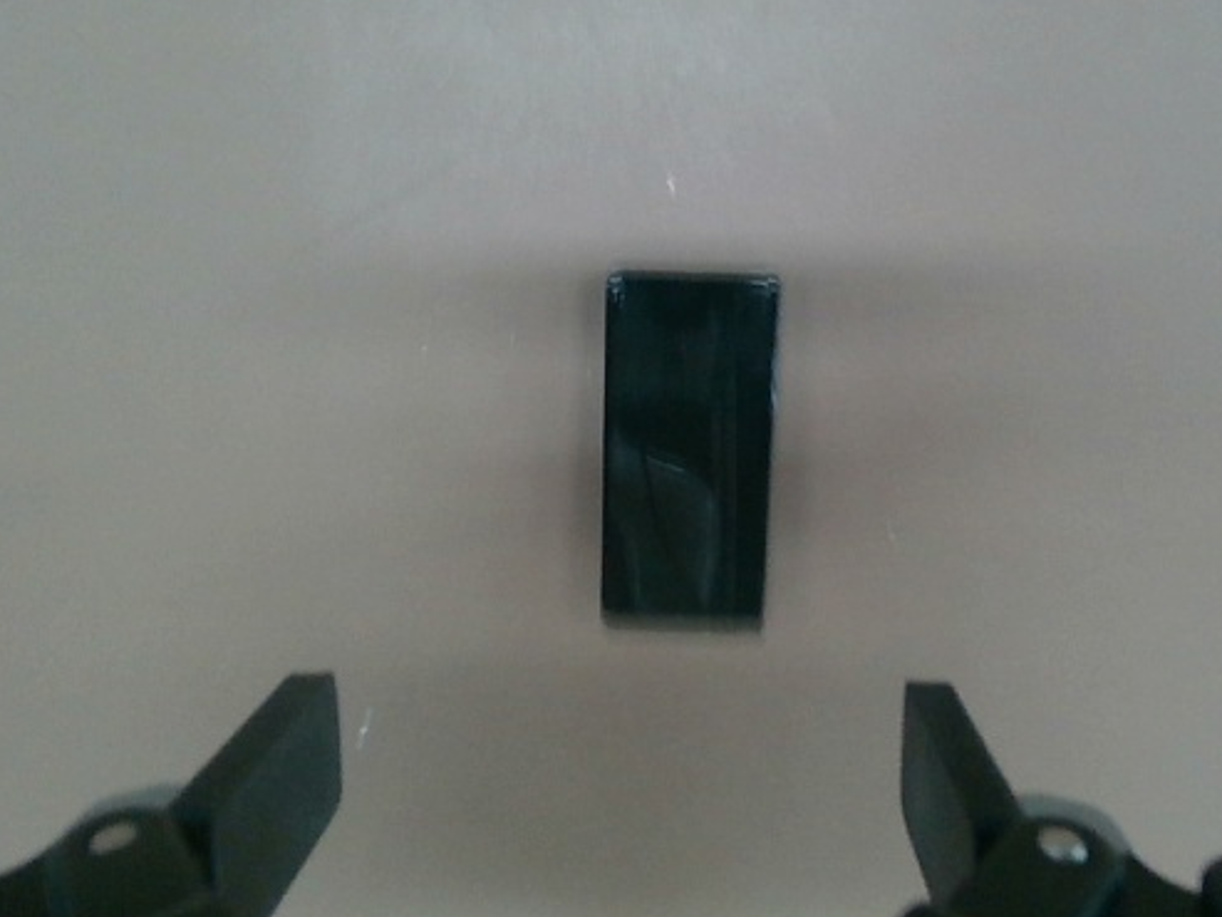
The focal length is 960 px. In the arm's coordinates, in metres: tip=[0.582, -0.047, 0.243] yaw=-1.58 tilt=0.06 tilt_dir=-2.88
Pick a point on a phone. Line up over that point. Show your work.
Phone: pixel (687, 447)
Spot straight below the gripper: (651, 399)
Offset right in the picture ~ 0.015 m
Offset up in the picture ~ -0.021 m
Picture right, in the arm's axes = (cos(yaw), sin(yaw)) = (cos(-1.58), sin(-1.58)) = (-0.009, -1.000)
Picture up, in the arm's axes = (-sin(yaw), cos(yaw)) = (1.000, -0.009)
Move = offset right * picture right + offset up * picture up = 0.015 * (-0.009, -1.000) + (-0.021) * (1.000, -0.009) = (-0.021, -0.015) m
New position = tip + move = (0.582, -0.047) + (-0.021, -0.015) = (0.561, -0.062) m
Length of the move = sqrt((-0.021)**2 + (-0.015)**2) = 0.026 m
Lined up to begin with (within 0.02 m)? 0.026 >= 0.02, so no
